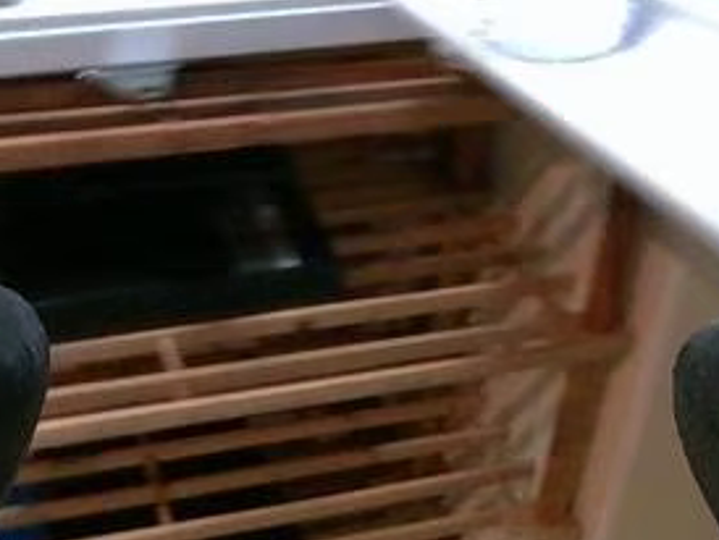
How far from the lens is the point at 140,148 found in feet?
1.614

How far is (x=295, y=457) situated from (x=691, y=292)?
354 mm

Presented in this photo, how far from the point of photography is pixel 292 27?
54.8 centimetres

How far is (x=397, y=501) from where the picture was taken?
83.5cm

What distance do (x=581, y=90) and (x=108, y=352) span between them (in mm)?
379

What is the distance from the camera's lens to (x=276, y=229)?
2.326ft

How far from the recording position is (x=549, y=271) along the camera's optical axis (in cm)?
76.6

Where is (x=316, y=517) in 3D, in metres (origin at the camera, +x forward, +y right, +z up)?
(0.815, -0.034, -0.188)

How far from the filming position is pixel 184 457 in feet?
2.750

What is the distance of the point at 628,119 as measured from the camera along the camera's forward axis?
344 mm

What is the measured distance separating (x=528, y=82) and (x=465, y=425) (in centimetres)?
54.1

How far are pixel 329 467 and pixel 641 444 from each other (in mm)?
247

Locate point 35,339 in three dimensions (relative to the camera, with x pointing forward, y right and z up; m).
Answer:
(0.099, -0.031, -0.007)

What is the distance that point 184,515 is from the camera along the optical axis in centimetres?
80.8

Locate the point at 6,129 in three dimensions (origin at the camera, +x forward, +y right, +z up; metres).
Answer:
(0.493, -0.168, 0.067)

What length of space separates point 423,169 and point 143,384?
0.331 m

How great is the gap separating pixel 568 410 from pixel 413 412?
14.5 centimetres

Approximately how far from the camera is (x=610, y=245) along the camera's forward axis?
673mm
